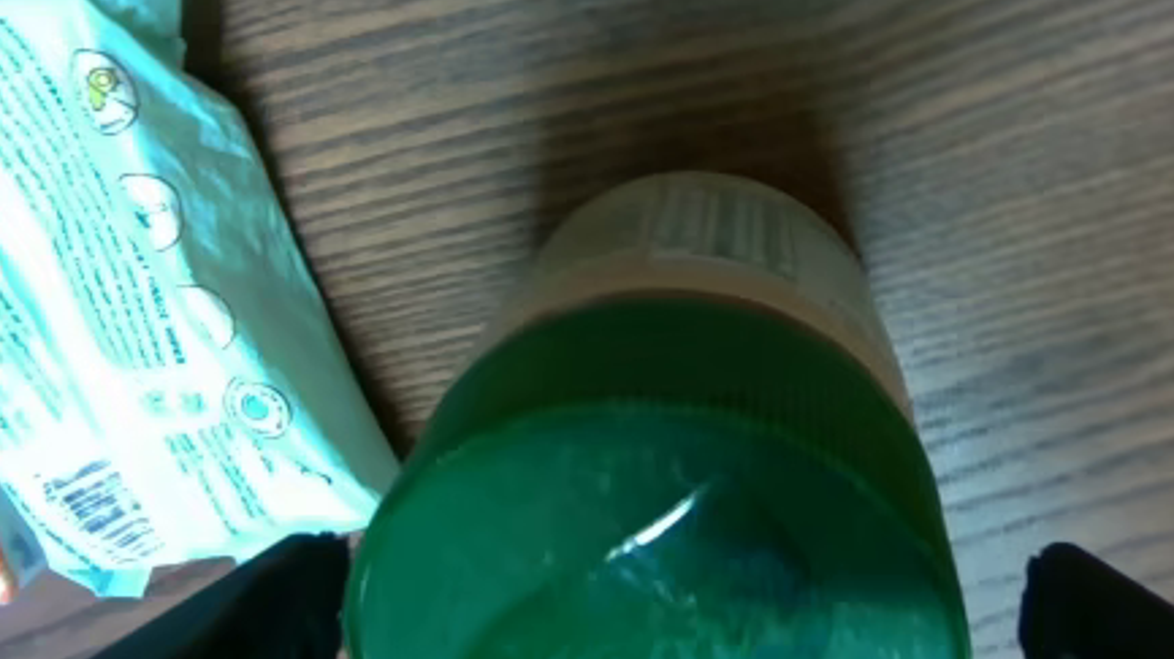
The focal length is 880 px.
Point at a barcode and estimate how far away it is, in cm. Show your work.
Location: (90, 492)
Edges: (72, 474), (152, 555)
Size in pixels = √((152 - 72)² + (555 - 474)²) = 114 px
Physical size ≈ 2.2 cm
Distance = focal length × physical size / size in pixels = 880 × 2.2 / 114 = 17.0 cm
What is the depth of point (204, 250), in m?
0.142
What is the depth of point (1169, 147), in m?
0.150
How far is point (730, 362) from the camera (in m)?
0.088
